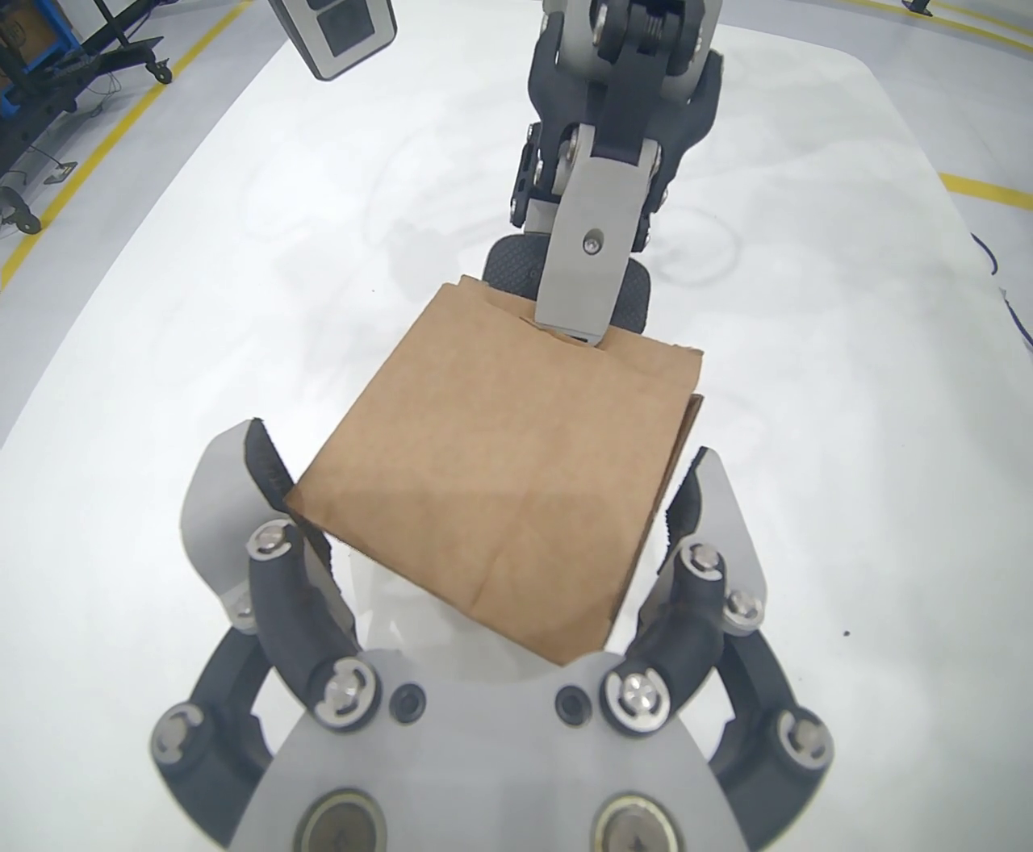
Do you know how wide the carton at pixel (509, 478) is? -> 3 in.
